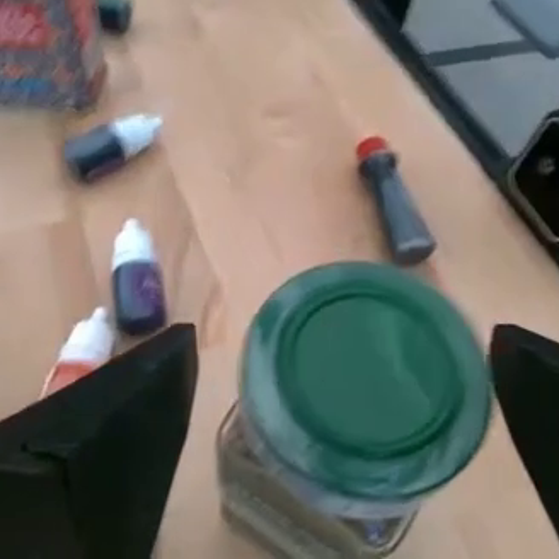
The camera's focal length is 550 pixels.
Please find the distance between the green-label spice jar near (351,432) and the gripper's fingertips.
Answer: ~2.3 cm.
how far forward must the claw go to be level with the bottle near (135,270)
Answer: ~9.6 cm.
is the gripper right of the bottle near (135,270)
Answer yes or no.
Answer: Yes.
